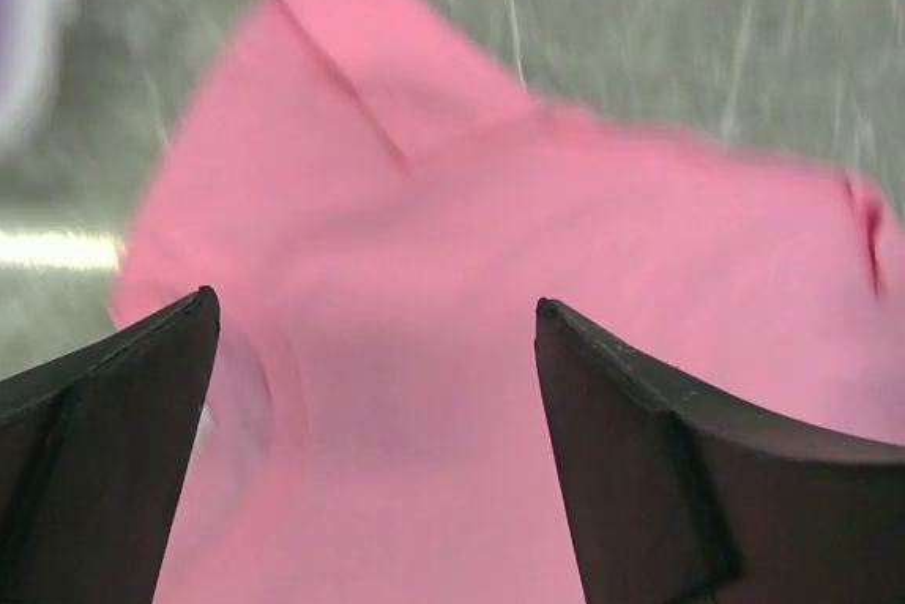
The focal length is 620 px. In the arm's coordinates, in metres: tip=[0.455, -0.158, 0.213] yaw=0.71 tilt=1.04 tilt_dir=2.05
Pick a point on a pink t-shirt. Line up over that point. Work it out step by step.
Pink t-shirt: at (379, 201)
Spot straight below the gripper: (256, 305)
Error right in the image ≈ 0.069 m
Error up in the image ≈ 0.062 m
Image right, in the arm's axes = (cos(yaw), sin(yaw)) = (cos(0.71), sin(0.71)) = (0.758, 0.652)
Image up, in the arm's axes = (-sin(yaw), cos(yaw)) = (-0.652, 0.758)
Move = error right * image right + error up * image up = 0.069 * (0.758, 0.652) + 0.062 * (-0.652, 0.758) = (0.012, 0.092) m
Target = tip + move = (0.455, -0.158) + (0.012, 0.092) = (0.467, -0.066) m
Distance to move = sqrt(0.012^2 + 0.092^2) = 0.093 m
Already lined up (within 0.02 m)? 0.093 >= 0.02, so no
